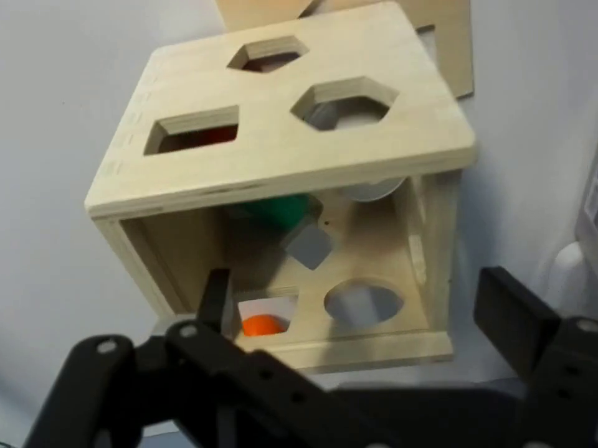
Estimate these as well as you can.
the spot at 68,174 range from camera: 328 millimetres.
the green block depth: 308 millimetres.
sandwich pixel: Not in view.
